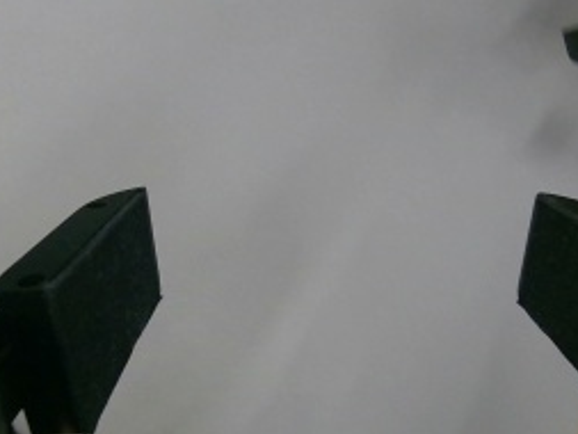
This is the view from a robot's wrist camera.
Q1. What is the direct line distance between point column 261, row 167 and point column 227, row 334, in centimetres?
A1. ~8.1 centimetres

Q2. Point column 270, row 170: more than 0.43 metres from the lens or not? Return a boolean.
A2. false

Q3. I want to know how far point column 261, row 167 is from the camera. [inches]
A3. ~9.5 inches

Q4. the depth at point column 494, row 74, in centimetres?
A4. ~27.3 centimetres

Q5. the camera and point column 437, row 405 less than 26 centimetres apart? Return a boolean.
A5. true

